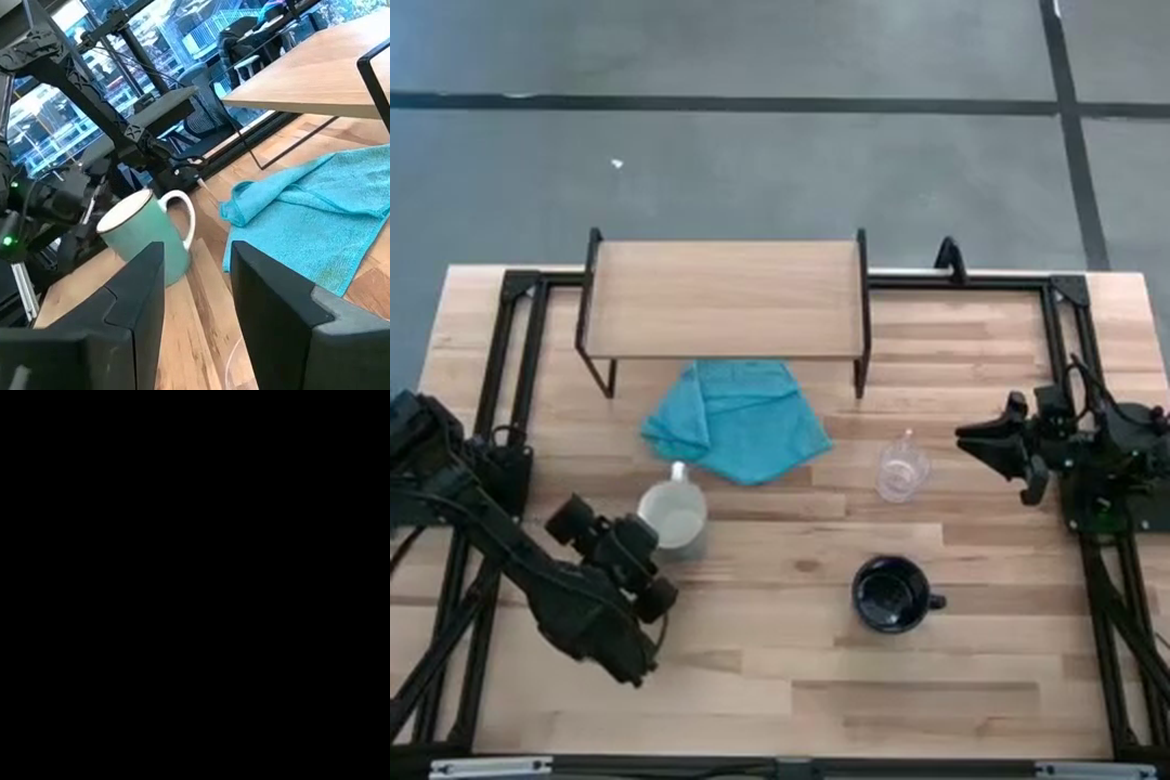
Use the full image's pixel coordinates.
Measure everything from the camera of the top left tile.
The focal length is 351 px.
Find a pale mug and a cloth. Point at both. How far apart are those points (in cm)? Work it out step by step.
Pale mug: pixel (148, 232), depth ≈ 48.5 cm
Cloth: pixel (334, 212), depth ≈ 40.8 cm
Gap in the image plane ≈ 22.5 cm
Depth gap = 48.5 - 40.8 = 7.7 cm
Distance = √(gap in the image plane² + depth gap²) = √(22.5² + 7.7²) = 23.8 cm
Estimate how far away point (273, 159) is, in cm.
65.2
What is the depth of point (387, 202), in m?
0.37
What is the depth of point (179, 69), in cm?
327.3
